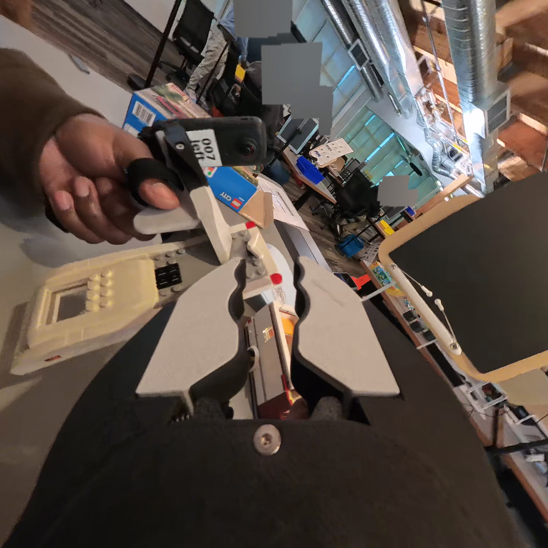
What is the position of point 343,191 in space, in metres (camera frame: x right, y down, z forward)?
(1.194, -1.411, 4.109)

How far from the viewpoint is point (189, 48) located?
3.35m

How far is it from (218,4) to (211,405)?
22.445 feet

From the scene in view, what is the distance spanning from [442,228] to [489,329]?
0.721 feet

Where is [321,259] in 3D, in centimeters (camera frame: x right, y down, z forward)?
(14.8, -4.4, 73.6)

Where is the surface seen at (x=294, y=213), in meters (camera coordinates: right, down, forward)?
(0.072, -0.209, 0.829)

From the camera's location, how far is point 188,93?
3443mm

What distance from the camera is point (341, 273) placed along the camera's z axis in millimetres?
2333

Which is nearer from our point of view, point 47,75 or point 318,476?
point 318,476

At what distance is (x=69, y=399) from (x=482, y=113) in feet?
15.70

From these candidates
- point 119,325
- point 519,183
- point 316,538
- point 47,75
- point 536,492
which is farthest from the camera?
point 536,492

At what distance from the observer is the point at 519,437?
140.4 centimetres

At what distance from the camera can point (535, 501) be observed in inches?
41.62

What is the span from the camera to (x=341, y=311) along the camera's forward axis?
89 millimetres

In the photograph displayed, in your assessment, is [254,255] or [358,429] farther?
[254,255]

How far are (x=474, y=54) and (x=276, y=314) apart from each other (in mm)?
3935

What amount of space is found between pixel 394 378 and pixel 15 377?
0.24 m

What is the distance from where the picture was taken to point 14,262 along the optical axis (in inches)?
8.25

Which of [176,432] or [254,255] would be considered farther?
[254,255]

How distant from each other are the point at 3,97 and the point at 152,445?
10.61 inches

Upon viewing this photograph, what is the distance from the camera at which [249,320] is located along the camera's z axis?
1.116ft

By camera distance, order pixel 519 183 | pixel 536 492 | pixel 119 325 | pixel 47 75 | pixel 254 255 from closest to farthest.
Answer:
pixel 119 325
pixel 254 255
pixel 47 75
pixel 519 183
pixel 536 492

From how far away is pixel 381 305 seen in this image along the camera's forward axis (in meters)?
1.79
